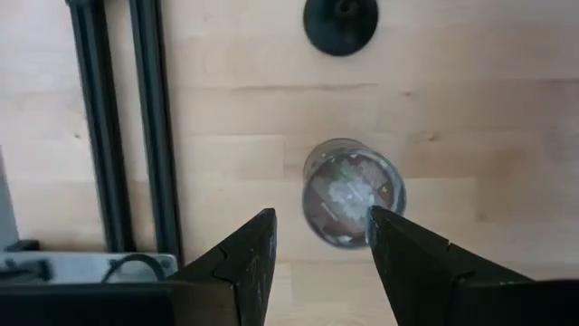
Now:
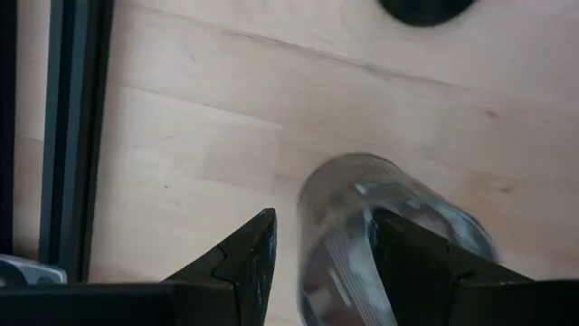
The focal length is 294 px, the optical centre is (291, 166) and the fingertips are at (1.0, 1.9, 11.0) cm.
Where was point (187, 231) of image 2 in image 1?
[239, 215]
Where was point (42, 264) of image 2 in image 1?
[160, 253]
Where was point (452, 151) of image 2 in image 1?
[391, 123]
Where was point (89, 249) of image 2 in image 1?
[181, 241]
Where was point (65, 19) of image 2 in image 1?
[146, 106]
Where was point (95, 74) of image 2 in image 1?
[167, 133]
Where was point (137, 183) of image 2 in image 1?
[205, 191]
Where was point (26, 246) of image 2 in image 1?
[147, 246]
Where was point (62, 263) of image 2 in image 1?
[171, 250]
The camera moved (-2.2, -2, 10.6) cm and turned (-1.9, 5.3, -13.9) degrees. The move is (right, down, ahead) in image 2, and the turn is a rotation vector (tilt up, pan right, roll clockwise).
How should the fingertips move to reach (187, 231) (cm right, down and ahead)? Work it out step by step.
Same point in image 1: (239, 215)
Lens distortion: small
Corrected for the turn = (239, 215) rotated by (1.9, -5.3, 13.9) degrees = (202, 189)
Parallax in y = 189 - 231 = -42 px
Pixels from centre = 189 - 166 = 23 px
Depth = (focal length * move down - pixels from centre * move ahead) / parallax = (294 * (-2) - 23 * 10.6) / (-42) = (-588 - 243.8) / (-42) = -831.8 / (-42) = 19.8 cm
Right of the camera = (x - centre x) * depth / focal length = (187 - 291) * 19.8 / 294 = -7.0 cm
Down from the camera = (y - centre y) * depth / focal length = (231 - 166) * 19.8 / 294 = 4.4 cm
From the fingertips = (right, down, depth) - fingertips = (-7.0, 4.4, 19.8) - (1.0, 1.9, 11.0) = (-8.0, 2.5, 8.8) cm
Between the fingers? no
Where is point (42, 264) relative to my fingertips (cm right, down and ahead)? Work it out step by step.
Same point in image 1: (160, 253)
Lens distortion: small
Corrected for the turn = (160, 253) rotated by (1.9, -5.3, 13.9) degrees = (110, 208)
Parallax in x = 110 - 42 = 68 px
Pixels from centre = 110 - 291 = -181 px
Depth = (focal length * move right - pixels from centre * move ahead) / parallax = (294 * (-2.2) - (-181) * 10.6) / 68 = (-646.8 - (-1918.6)) / 68 = 1271.8 / 68 = 18.7 cm
Right of the camera ~ -16.1 cm
Down from the camera ~ 6.4 cm
From the fingertips = (right, down, depth) - fingertips = (-16.1, 6.4, 18.7) - (1.0, 1.9, 11.0) = (-17.1, 4.5, 7.7) cm
Between the fingers? no
